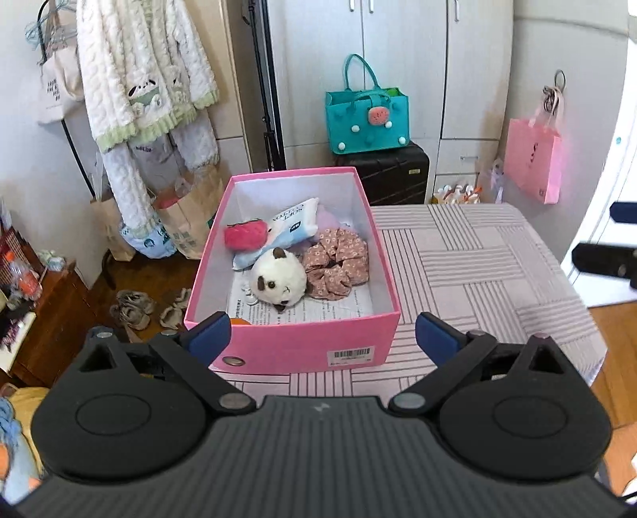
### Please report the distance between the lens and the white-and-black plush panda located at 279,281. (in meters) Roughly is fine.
Somewhere near 0.35 meters.

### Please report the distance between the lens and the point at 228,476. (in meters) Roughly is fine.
Somewhere near 0.04 meters.

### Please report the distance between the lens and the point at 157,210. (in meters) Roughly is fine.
Somewhere near 1.04 meters.

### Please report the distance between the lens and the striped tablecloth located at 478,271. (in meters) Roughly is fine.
Somewhere near 0.43 meters.

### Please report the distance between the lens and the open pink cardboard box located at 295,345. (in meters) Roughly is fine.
Somewhere near 0.28 meters.

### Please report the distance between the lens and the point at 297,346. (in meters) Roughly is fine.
Somewhere near 0.28 meters.

